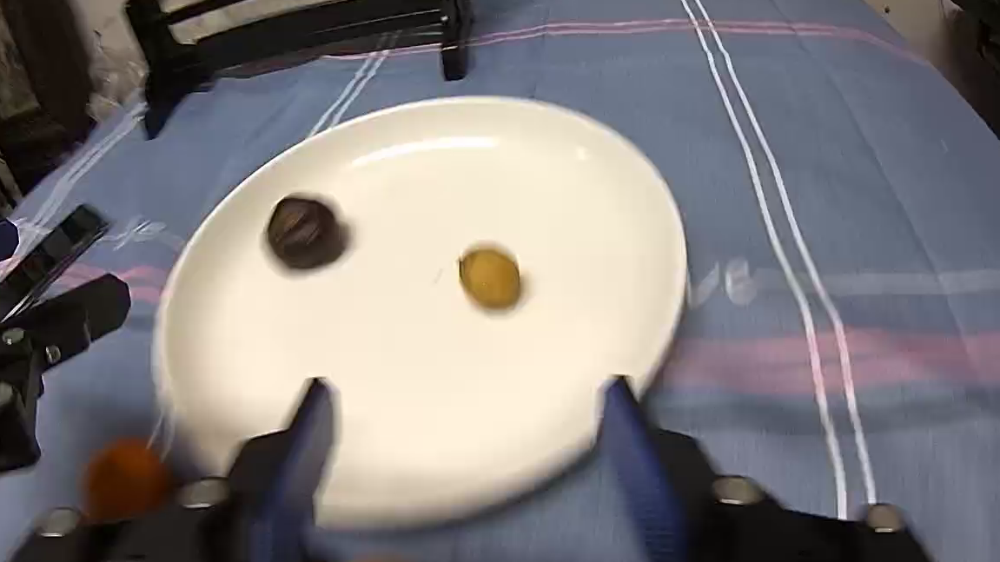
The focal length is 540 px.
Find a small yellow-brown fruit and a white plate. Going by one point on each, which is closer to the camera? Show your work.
Small yellow-brown fruit: at (490, 278), depth ≈ 23.0 cm
White plate: at (566, 155), depth ≈ 28.5 cm
Compare the depths: 23.0 < 28.5
Answer: small yellow-brown fruit
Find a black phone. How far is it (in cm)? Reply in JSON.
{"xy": [45, 263], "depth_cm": 34.6}
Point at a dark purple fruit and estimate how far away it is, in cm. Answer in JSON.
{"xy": [303, 230], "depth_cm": 27.1}
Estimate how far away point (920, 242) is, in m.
0.20
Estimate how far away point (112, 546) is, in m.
0.06
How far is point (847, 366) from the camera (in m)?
0.17
